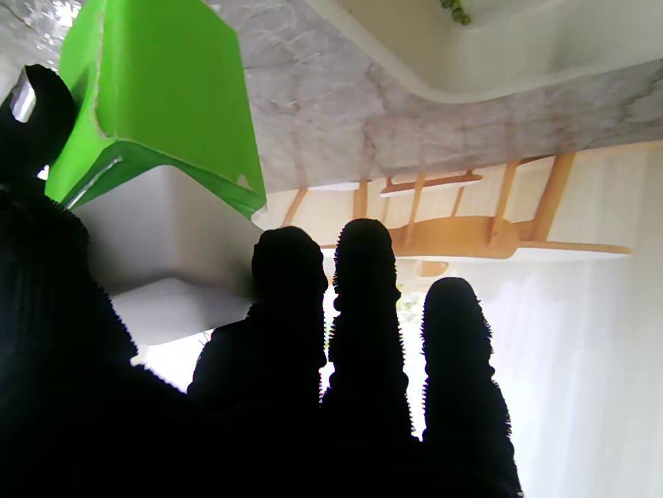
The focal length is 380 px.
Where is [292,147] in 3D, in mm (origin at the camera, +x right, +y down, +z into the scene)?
(-54, -135, 503)

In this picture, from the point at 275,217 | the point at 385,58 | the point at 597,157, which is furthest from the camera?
the point at 275,217

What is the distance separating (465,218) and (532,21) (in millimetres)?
286

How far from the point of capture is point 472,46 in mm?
251

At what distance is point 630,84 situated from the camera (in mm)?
307

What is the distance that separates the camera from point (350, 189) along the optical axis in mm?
651

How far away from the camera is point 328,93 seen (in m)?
0.35

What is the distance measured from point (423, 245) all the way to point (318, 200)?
0.795ft

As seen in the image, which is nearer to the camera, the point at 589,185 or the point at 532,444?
the point at 532,444

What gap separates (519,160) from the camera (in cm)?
47.6

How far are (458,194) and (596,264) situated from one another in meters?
0.18

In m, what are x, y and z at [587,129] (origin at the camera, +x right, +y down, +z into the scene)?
(0.239, -0.112, 0.385)

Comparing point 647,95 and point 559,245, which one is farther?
point 559,245

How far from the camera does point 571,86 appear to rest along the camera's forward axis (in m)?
0.32

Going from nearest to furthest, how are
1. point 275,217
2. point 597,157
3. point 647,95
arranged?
point 647,95
point 597,157
point 275,217

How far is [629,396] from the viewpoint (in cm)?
32.7

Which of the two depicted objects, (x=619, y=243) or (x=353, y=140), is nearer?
(x=619, y=243)

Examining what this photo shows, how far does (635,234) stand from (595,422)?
0.17 metres

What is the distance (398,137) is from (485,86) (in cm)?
19.4

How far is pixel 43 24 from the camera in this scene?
275 mm

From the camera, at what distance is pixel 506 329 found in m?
0.41

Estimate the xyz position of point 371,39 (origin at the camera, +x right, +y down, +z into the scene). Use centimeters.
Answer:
(2.1, -11.3, 20.8)

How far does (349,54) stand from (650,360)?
0.34 metres
